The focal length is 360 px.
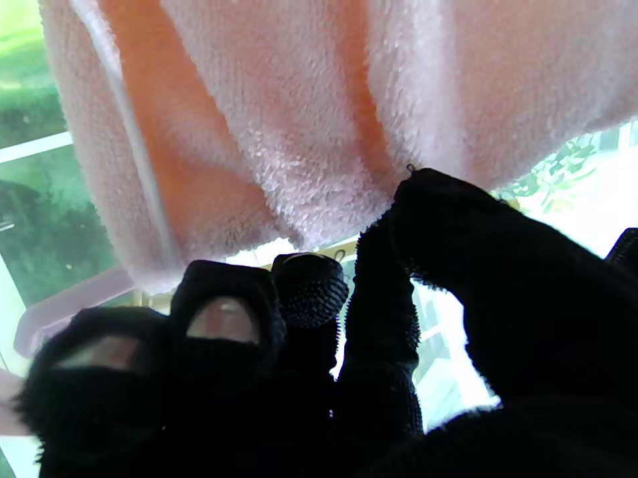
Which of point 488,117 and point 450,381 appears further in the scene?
point 450,381

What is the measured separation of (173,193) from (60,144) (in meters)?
0.357

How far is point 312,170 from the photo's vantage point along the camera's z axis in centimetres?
10.0

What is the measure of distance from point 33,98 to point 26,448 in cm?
40.1

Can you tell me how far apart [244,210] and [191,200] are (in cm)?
1.5

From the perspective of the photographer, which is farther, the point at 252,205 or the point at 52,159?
the point at 52,159

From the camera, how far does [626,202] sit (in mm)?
709

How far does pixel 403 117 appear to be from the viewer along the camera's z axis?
9.6 centimetres

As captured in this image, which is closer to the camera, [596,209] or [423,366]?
[423,366]

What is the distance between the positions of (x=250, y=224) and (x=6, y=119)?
1.286 ft

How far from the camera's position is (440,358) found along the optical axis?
1.935 feet

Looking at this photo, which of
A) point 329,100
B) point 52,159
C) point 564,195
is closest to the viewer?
point 329,100

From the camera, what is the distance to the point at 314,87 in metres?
0.089

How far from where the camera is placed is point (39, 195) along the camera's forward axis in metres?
0.354

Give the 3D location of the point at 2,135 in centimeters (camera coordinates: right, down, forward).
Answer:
(-31.7, -10.4, 33.5)

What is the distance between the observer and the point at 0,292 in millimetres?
355

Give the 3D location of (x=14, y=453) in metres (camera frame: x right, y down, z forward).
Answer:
(-0.359, 0.254, 0.390)

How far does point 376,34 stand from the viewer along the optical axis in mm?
87

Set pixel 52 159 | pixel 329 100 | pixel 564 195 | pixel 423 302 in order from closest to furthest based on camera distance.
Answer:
pixel 329 100
pixel 52 159
pixel 423 302
pixel 564 195

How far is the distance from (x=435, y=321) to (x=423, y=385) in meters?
0.104

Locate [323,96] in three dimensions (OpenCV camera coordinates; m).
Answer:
(0.001, -0.035, 0.091)

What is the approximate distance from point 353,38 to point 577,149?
713 millimetres

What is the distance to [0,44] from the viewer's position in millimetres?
324
